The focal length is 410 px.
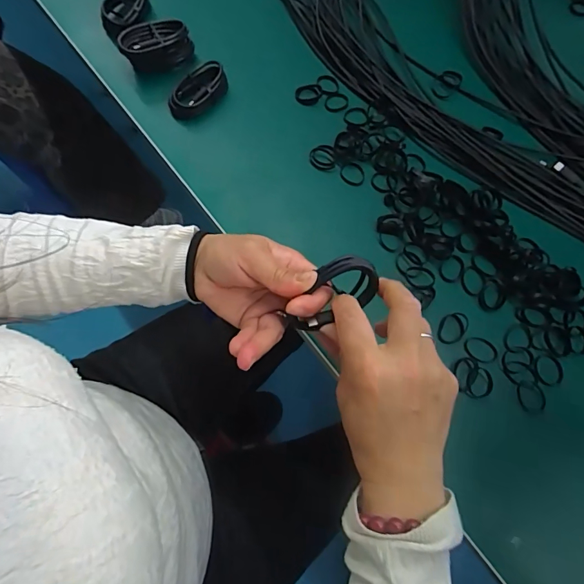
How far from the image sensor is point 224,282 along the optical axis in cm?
32.2

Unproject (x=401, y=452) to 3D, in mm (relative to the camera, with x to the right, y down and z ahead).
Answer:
(65, 95, 243)

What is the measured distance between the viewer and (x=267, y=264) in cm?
29.8

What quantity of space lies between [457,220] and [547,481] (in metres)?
0.303

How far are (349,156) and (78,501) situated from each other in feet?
1.259

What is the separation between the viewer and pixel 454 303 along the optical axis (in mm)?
388

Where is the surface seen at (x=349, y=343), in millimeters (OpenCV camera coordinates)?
(36, 32, 255)

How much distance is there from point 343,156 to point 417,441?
305mm

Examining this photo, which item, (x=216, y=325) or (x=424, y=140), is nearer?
(x=424, y=140)

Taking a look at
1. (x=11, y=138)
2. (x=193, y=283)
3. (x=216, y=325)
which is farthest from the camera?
(x=11, y=138)

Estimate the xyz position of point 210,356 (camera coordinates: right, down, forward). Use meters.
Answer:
(-0.102, 0.081, 0.511)

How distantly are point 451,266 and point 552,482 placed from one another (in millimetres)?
269

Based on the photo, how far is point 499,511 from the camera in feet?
1.446

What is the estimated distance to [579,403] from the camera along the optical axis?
1.558ft

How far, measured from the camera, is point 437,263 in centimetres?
39.8

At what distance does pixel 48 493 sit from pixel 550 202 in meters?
0.481

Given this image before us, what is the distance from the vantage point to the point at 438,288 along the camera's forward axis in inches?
15.37

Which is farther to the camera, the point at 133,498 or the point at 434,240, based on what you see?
the point at 434,240

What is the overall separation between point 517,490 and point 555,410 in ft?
0.344

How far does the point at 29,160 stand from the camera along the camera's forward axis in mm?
810

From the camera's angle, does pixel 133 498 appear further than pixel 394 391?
No

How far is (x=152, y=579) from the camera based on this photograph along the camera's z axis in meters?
0.206

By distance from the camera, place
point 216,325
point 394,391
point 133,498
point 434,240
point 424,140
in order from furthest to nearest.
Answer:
point 216,325
point 424,140
point 434,240
point 394,391
point 133,498
